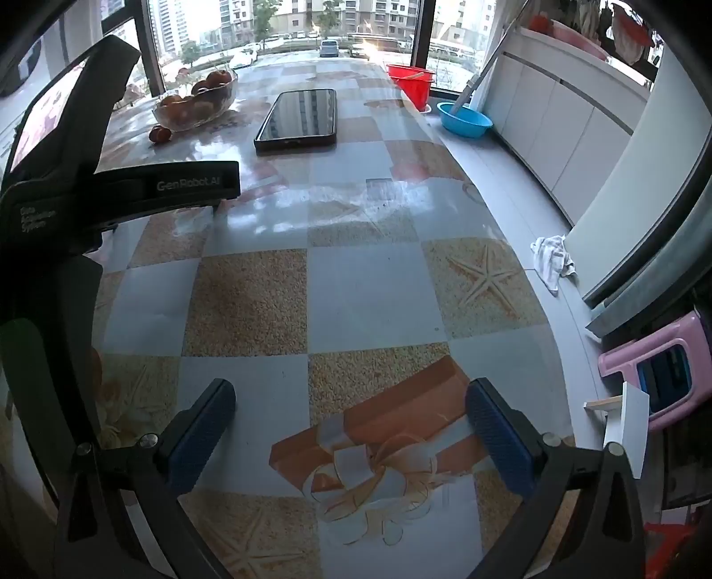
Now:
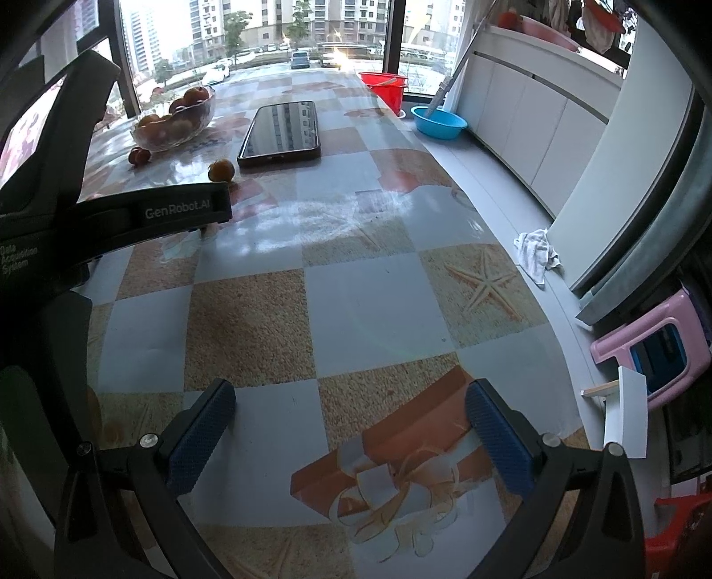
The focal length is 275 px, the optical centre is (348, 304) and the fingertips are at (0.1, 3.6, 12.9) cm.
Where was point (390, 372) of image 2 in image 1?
[379, 354]
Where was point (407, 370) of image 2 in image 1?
[396, 355]
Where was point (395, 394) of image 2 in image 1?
[381, 377]
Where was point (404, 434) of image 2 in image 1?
[386, 417]
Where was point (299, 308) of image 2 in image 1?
[298, 286]
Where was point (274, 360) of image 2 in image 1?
[269, 333]
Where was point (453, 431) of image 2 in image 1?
[436, 421]
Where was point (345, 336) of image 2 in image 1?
[340, 315]
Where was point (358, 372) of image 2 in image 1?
[348, 351]
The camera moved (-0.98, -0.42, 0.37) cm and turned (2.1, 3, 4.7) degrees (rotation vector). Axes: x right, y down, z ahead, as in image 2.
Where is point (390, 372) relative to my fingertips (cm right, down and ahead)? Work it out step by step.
Match in image 1: (379, 354)
Lens distortion: small
Corrected for the turn = (379, 354) rotated by (-2.1, -3, -4.7) degrees = (369, 362)
Disparity in x = 369 - 390 = -21 px
Pixels from centre = 369 - 348 = 21 px
Depth = (focal length * move right - pixels from centre * move ahead) / disparity = (275 * (-0.98) - 21 * 0.37) / (-21) = (-269.5 - 7.77) / (-21) = -277.27 / (-21) = 13.2 cm
Right of the camera = (x - centre x) * depth / focal length = (390 - 348) * 13.2 / 275 = 2.0 cm
Down from the camera = (y - centre y) * depth / focal length = (372 - 304) * 13.2 / 275 = 3.3 cm
Offset = (right, down, depth) - fingertips = (2.0, 3.3, 13.2) - (0.1, 3.6, 12.9) = (1.9, -0.3, 0.3) cm
Between the fingers? yes
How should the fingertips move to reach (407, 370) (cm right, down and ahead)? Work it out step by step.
Match in image 1: (396, 355)
Lens distortion: small
Corrected for the turn = (396, 355) rotated by (-2.1, -3, -4.7) degrees = (386, 362)
Disparity in x = 386 - 407 = -21 px
Pixels from centre = 386 - 348 = 38 px
Depth = (focal length * move right - pixels from centre * move ahead) / disparity = (275 * (-0.98) - 38 * 0.37) / (-21) = (-269.5 - 14.06) / (-21) = -283.56 / (-21) = 13.5 cm
Right of the camera ~ 3.0 cm
Down from the camera ~ 3.4 cm
Offset = (right, down, depth) - fingertips = (3.0, 3.4, 13.5) - (0.1, 3.6, 12.9) = (2.9, -0.2, 0.6) cm
Between the fingers? maybe
